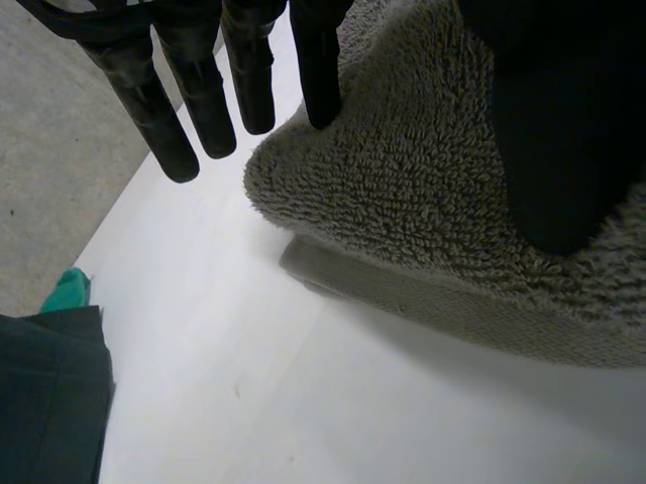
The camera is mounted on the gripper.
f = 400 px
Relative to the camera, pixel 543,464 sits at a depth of 4.0 inches.
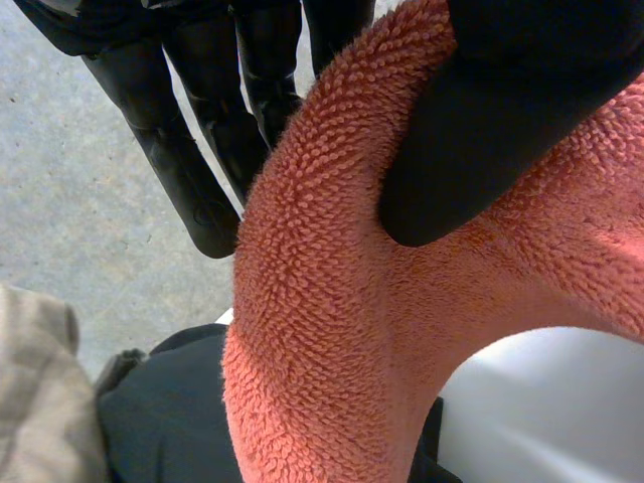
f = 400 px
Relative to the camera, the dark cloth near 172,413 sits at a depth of 6.5 inches.
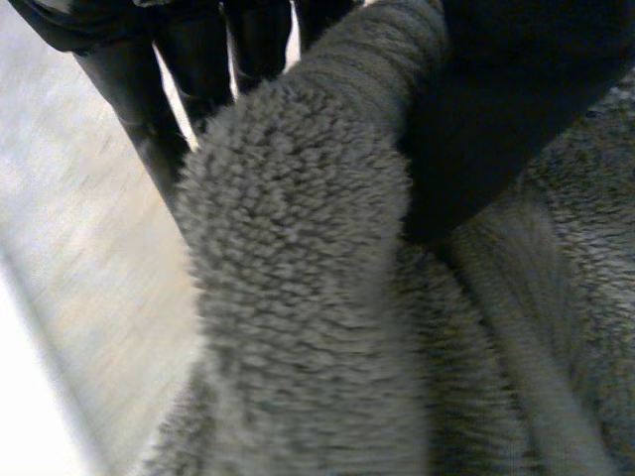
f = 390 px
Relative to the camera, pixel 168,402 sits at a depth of 20.6 inches.
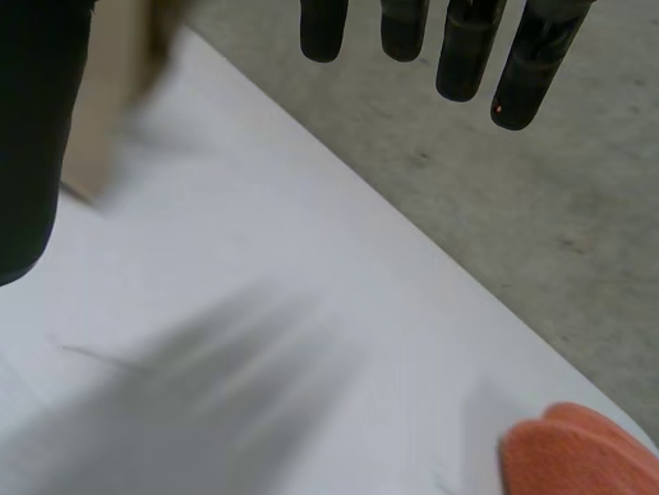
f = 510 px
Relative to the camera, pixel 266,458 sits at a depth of 9.6 inches.
